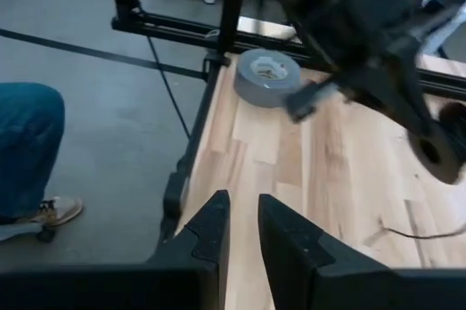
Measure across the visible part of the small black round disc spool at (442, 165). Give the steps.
Actual size ≈ 5.0 cm
Edge pixels: (425, 136), (453, 183)
Size in pixels = sqrt((453 - 425)^2 + (183 - 136)^2) = 55 px
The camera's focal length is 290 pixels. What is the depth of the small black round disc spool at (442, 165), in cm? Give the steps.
Depth = focal length * actual size / size in pixels = 290 * 5.0 / 55 = 26.4 cm
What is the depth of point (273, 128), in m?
0.558
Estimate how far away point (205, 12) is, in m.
2.324
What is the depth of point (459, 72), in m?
0.752
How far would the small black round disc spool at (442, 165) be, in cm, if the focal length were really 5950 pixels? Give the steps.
Depth = focal length * actual size / size in pixels = 5950 * 5.0 / 55 = 540.9 cm
